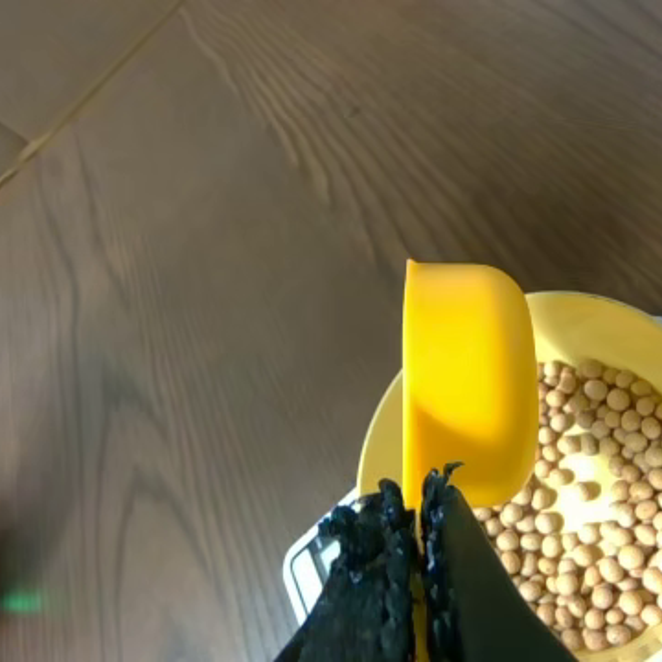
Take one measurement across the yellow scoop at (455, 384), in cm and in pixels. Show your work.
Physical size ~ 3.0 cm
Edges: (403, 384), (536, 384)
Apparent size = 536 - 403 = 133 px
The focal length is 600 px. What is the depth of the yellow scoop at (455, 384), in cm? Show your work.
Depth = focal length * physical size / apparent size = 600 * 3.0 / 133 = 13.5 cm
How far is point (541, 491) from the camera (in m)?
0.210
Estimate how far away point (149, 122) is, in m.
0.628
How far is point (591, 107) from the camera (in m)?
0.337
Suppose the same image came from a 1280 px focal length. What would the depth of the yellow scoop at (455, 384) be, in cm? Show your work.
Depth = focal length * physical size / apparent size = 1280 * 3.0 / 133 = 28.9 cm
